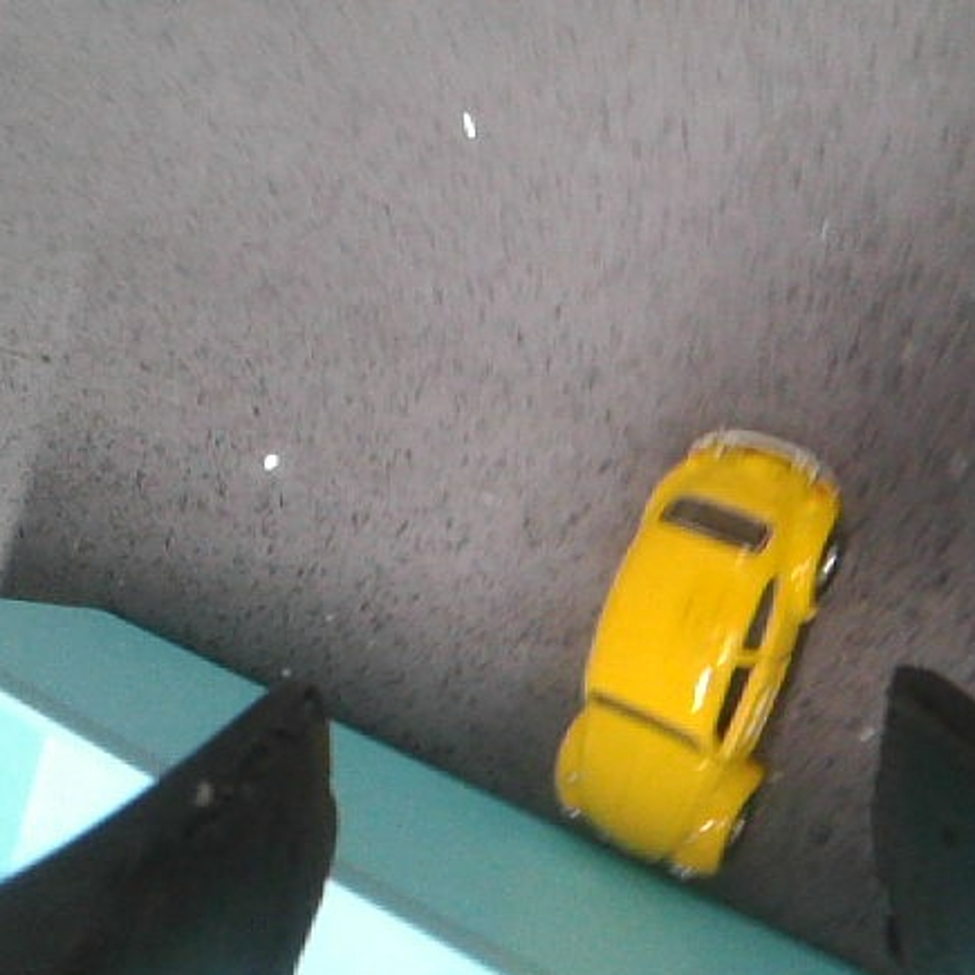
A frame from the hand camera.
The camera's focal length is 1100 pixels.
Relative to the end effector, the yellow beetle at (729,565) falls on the right.
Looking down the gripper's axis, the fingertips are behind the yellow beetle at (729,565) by 12.6 cm.
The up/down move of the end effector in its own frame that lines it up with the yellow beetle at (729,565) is 2.9 cm down.
